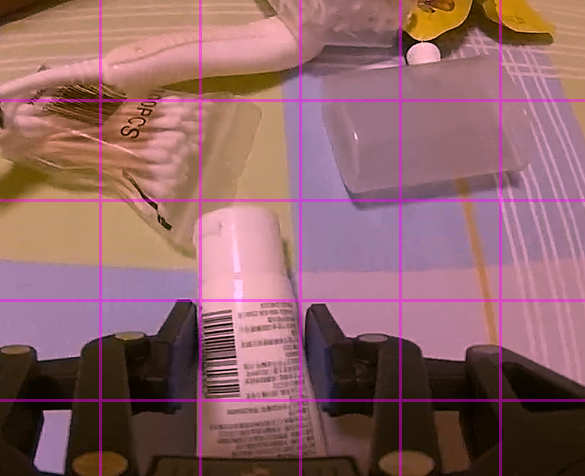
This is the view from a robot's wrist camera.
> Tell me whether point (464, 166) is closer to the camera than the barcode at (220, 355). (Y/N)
N
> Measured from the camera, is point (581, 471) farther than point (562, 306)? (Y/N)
N
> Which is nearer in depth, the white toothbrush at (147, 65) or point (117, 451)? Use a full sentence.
Between the white toothbrush at (147, 65) and point (117, 451), the lens is nearest to point (117, 451).
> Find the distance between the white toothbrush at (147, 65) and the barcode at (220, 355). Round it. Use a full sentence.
The distance separating the white toothbrush at (147, 65) and the barcode at (220, 355) is roughly 11 centimeters.
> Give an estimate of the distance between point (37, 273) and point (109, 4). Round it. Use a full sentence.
The Euclidean distance from point (37, 273) to point (109, 4) measures 14 centimeters.
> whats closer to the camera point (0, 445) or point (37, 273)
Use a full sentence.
Between point (0, 445) and point (37, 273), the one more in the foreground is point (0, 445).
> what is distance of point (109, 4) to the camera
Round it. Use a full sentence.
The photo places point (109, 4) at a depth of 23 centimeters.
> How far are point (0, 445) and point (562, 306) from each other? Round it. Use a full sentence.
The straight-line distance between point (0, 445) and point (562, 306) is 19 centimeters.
